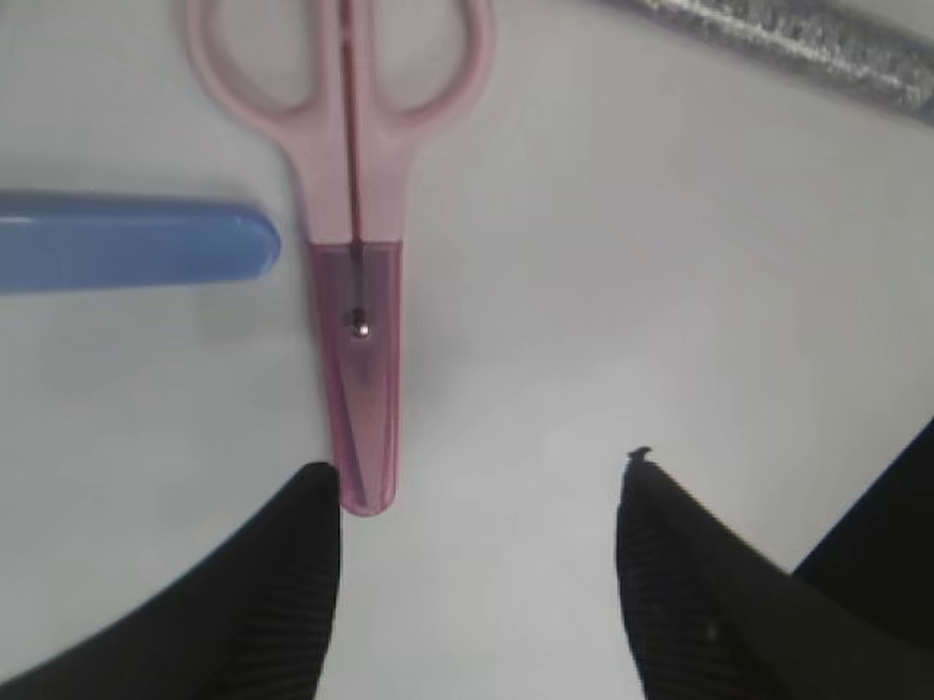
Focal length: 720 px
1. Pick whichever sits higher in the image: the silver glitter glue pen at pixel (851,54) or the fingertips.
The silver glitter glue pen at pixel (851,54) is higher in the image.
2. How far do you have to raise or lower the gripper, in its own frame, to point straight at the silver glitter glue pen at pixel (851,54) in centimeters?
Target offset 7.2 centimetres up.
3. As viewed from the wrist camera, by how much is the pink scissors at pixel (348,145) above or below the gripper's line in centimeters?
Moving 5.6 centimetres up aligns it.
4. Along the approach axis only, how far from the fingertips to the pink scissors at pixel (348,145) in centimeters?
It's 3.9 centimetres.
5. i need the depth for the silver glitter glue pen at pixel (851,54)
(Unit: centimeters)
The silver glitter glue pen at pixel (851,54) sits about 14.9 centimetres away.
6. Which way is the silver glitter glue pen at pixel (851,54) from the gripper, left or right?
It's right for the silver glitter glue pen at pixel (851,54).
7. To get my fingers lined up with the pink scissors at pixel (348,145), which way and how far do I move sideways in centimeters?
Looks like 2.5 centimetres to the left.
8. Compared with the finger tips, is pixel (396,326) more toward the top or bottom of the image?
Pixel (396,326) is closer to the top edge than the finger tips.
